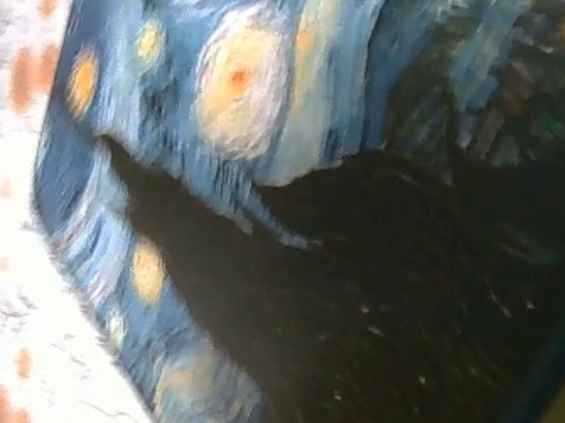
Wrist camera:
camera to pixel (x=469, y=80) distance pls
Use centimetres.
6.8 cm
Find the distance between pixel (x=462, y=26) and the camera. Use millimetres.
68 mm
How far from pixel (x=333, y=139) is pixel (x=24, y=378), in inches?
13.5 in
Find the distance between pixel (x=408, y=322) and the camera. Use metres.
0.073 m
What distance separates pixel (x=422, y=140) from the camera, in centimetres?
7.2 cm
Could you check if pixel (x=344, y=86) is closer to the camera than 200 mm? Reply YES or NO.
YES
